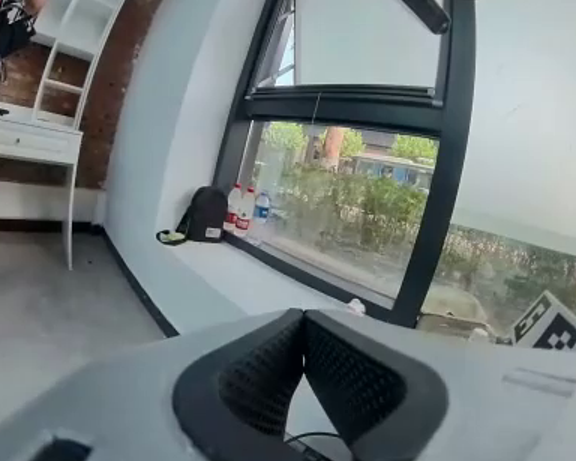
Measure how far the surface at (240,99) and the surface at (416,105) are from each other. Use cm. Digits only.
77.5
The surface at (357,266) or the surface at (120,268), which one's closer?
surface at (357,266)
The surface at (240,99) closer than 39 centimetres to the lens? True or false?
False.
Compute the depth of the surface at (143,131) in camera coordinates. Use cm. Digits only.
102.3
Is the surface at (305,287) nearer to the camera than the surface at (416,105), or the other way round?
surface at (416,105)
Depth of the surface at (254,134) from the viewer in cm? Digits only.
107.0
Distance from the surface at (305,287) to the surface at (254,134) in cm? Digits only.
77.0
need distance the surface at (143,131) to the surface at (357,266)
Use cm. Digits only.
122.9
